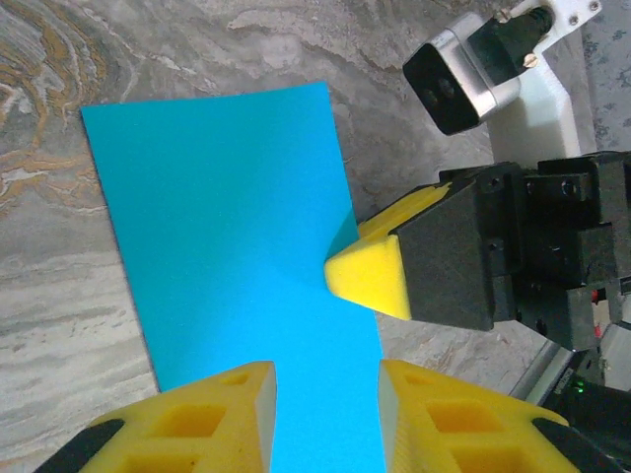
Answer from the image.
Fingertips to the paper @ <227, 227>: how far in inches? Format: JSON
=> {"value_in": 3.3}
